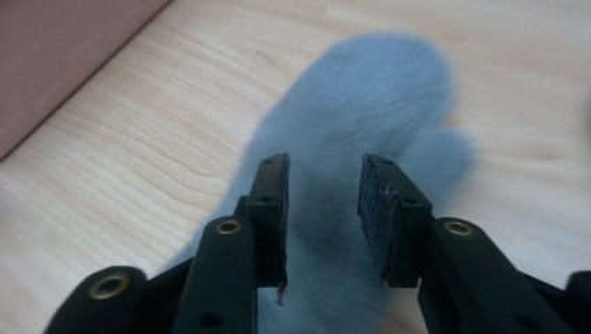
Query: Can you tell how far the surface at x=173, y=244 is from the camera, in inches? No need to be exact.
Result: It's about 6 inches away.
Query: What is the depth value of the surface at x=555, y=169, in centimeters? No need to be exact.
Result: 15 centimeters.
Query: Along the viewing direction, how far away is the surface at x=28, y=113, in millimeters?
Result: I'd estimate 204 millimeters.
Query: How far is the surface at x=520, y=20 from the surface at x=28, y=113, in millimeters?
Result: The distance is about 335 millimeters.
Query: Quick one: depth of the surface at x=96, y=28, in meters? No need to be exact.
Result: The camera is 0.22 meters from the surface at x=96, y=28.
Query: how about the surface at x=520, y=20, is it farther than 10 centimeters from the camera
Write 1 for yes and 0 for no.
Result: 1
